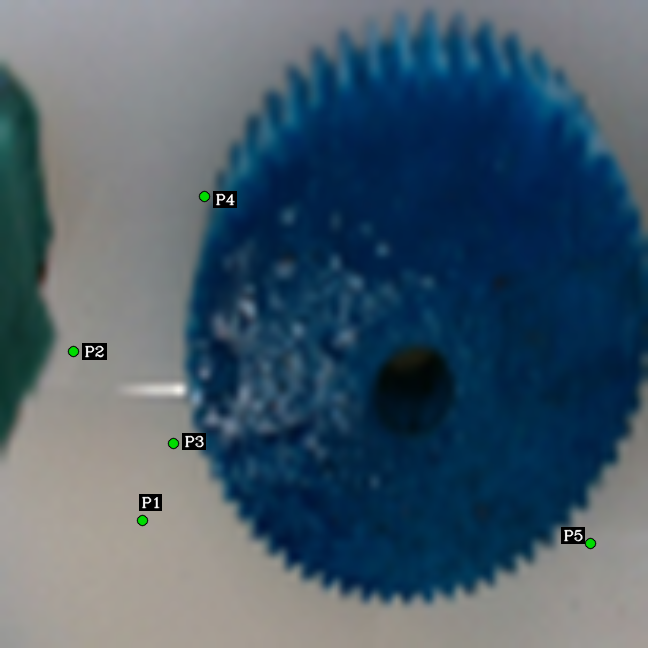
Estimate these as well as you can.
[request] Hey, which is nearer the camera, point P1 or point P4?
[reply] point P4
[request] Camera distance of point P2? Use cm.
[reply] 36.1
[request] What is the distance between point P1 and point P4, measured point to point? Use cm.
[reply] 23.2
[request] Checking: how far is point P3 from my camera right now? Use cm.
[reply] 36.6
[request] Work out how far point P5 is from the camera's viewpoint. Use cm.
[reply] 36.8
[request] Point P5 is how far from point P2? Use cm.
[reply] 37.3
